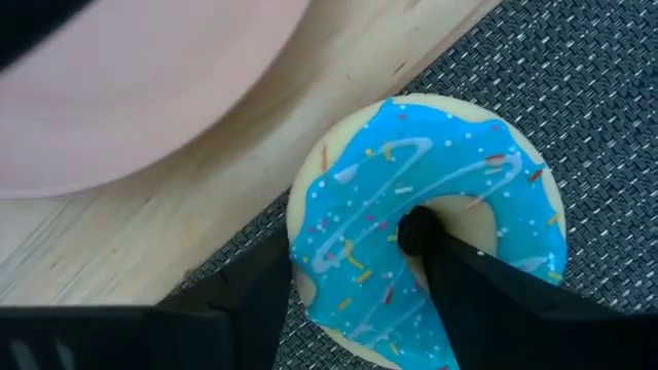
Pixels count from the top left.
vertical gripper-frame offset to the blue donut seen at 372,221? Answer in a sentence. In gripper coordinates, the vertical delta from the gripper's pointing axis to the blue donut seen at 372,221 is 1.6 cm up.
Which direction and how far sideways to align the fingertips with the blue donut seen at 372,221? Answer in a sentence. The arm's lateral step to align the jaws with the blue donut seen at 372,221 is 0.1 cm right.
